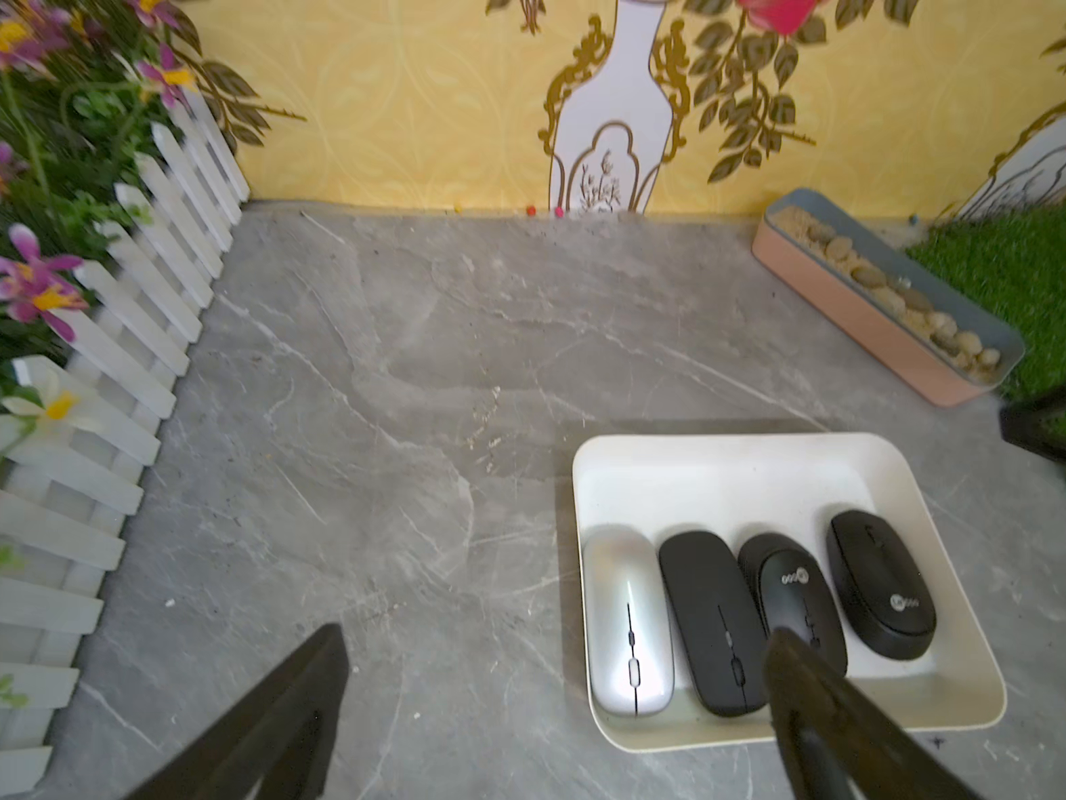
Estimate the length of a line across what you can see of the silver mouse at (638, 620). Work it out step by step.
Real size ≈ 5.6 cm
Opposite edges: (585, 625), (668, 618)
Size in the image = sqrt((668 - 585)^2 + (625 - 618)^2) = 83 px
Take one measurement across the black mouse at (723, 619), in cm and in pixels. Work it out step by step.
Real size ≈ 5.4 cm
Opposite edges: (681, 633), (755, 610)
Size in the image = sqrt((755 - 681)^2 + (633 - 610)^2) = 77 px
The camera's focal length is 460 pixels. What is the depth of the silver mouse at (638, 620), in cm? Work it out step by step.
Distance = focal length * real size / size in the image = 460 * 5.6 / 83 = 31.0 cm
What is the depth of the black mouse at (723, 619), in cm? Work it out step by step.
Distance = focal length * real size / size in the image = 460 * 5.4 / 77 = 32.3 cm
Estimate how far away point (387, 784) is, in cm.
27.3
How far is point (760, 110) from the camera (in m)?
0.478
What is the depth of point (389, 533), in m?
0.341
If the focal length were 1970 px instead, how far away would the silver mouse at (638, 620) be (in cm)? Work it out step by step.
Distance = focal length * real size / size in the image = 1970 * 5.6 / 83 = 132.9 cm
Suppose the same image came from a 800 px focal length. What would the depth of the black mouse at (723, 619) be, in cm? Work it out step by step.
Distance = focal length * real size / size in the image = 800 * 5.4 / 77 = 56.1 cm
